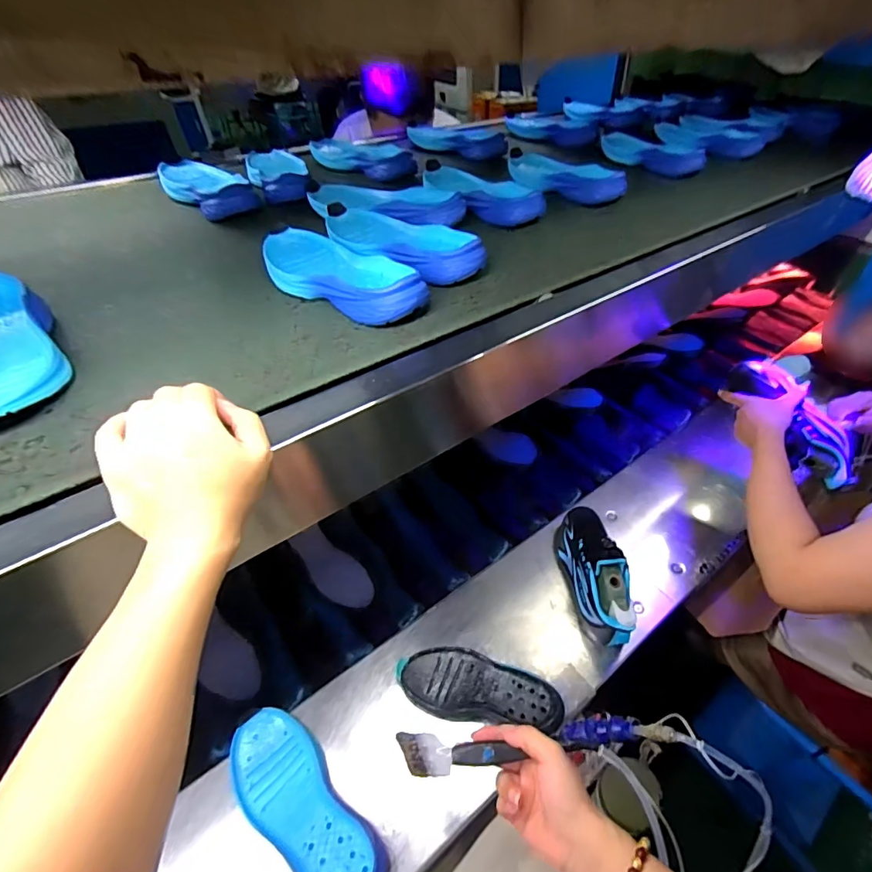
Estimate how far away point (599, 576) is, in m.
0.654
